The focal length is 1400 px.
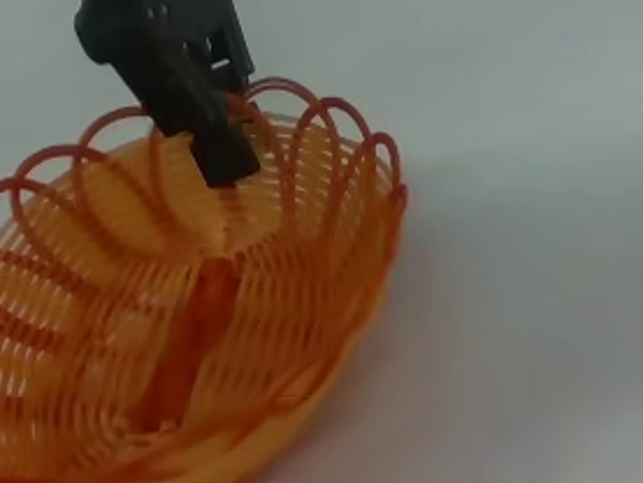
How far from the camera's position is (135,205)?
0.445 metres

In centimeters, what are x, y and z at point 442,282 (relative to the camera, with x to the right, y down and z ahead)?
(3.9, 1.3, 45.6)

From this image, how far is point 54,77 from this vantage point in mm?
621

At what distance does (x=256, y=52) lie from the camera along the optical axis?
613mm

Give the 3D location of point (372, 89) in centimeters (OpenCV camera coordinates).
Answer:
(2.1, -6.2, 57.3)

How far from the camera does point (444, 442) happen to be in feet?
1.296

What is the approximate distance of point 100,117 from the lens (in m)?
0.558

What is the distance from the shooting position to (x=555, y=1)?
0.616m

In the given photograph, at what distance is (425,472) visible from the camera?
0.386 meters

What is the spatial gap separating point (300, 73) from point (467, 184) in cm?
12.0

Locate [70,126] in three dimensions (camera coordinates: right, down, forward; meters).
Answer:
(-0.104, -0.048, 0.580)

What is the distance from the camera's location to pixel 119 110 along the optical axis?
1.833ft

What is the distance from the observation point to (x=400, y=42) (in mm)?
604

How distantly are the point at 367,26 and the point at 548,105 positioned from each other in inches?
4.45
